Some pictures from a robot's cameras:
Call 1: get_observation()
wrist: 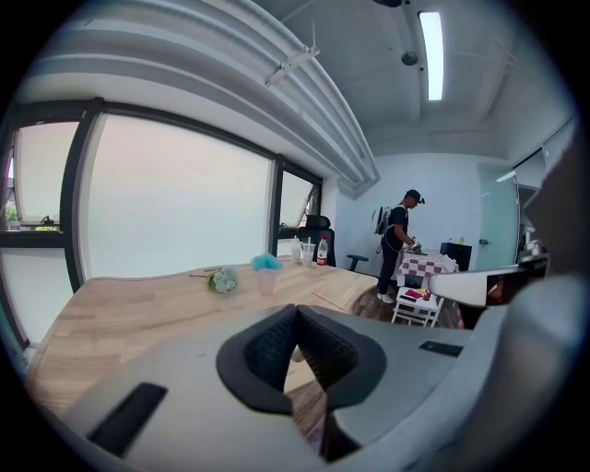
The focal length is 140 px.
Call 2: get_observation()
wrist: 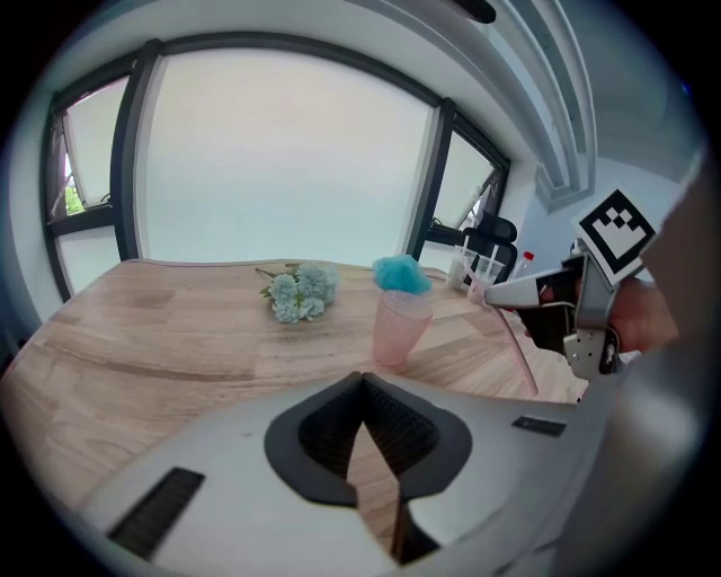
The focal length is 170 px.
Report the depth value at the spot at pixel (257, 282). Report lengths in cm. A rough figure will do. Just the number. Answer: 37
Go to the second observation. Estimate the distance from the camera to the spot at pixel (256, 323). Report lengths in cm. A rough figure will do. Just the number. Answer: 25
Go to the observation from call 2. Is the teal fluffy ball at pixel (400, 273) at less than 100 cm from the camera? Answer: yep
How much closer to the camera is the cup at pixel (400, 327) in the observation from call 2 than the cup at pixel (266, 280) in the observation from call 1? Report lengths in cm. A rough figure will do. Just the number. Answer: 30
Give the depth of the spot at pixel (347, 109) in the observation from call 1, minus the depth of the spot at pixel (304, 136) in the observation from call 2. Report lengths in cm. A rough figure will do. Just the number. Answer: 22
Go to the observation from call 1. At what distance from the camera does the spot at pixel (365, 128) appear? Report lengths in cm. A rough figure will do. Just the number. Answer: 244
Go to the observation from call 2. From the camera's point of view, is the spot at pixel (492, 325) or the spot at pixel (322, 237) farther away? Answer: spot at pixel (322, 237)
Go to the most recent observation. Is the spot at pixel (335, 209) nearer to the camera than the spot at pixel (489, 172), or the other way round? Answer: spot at pixel (335, 209)
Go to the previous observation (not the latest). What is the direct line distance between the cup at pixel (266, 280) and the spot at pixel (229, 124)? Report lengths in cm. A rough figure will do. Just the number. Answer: 114
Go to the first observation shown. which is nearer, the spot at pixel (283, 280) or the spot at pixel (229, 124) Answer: spot at pixel (283, 280)
